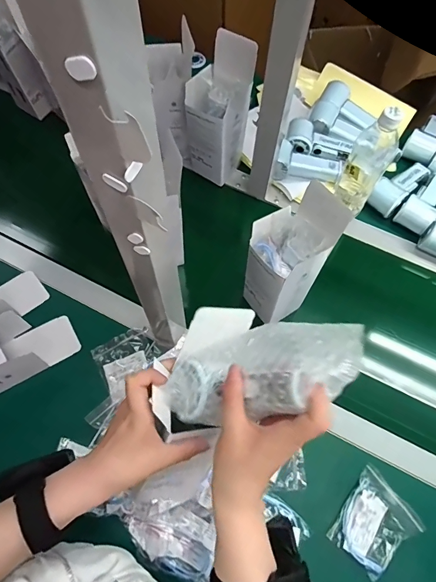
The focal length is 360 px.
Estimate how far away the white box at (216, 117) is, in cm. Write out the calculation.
Edges: (228, 30), (204, 178)
Real size ≈ 25.9 cm
Size in the image = √((228 - 204)² + (178 - 30)²) = 150 px
Distance = focal length × real size / size in the image = 360 × 25.9 / 150 = 62.2 cm
